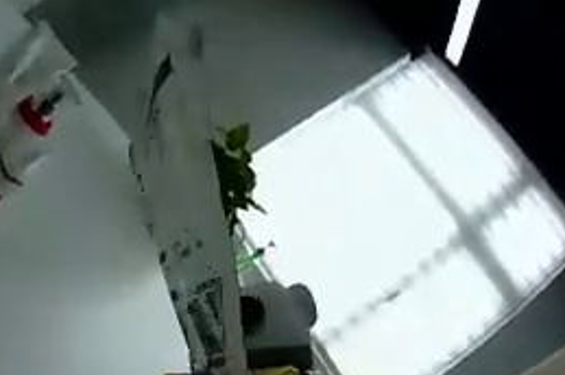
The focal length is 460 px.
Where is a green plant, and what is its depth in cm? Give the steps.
Position in the image: (230, 149)
Endpoints: (229, 129), (242, 210)
Size in pixels = √((242 - 229)² + (210 - 129)²) = 82 px
Physical size ≈ 24.9 cm
Depth = focal length × physical size / size in pixels = 460 × 24.9 / 82 = 139.7 cm
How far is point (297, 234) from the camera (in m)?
2.678
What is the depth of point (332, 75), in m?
2.978
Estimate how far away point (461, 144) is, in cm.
274.7
